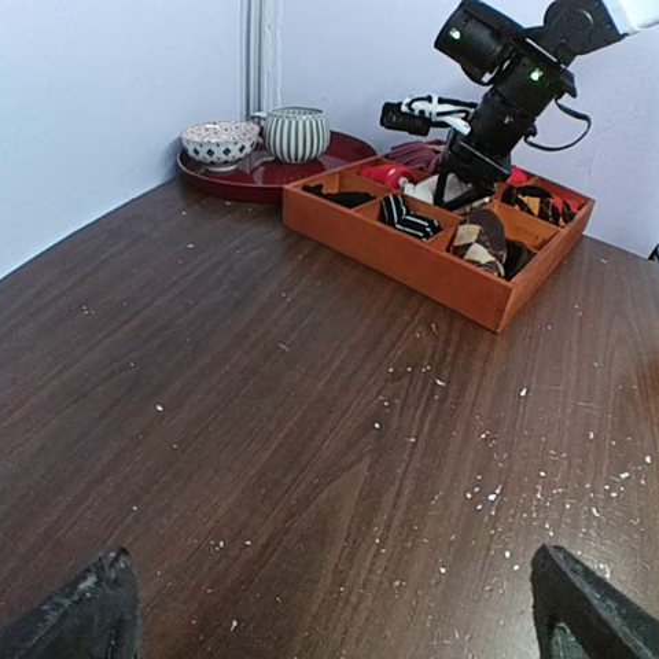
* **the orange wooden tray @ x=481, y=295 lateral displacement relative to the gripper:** right: 124 mm
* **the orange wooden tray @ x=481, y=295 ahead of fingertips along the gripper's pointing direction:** 305 mm
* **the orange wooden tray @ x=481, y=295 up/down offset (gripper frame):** down: 38 mm
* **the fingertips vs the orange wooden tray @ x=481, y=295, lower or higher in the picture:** lower
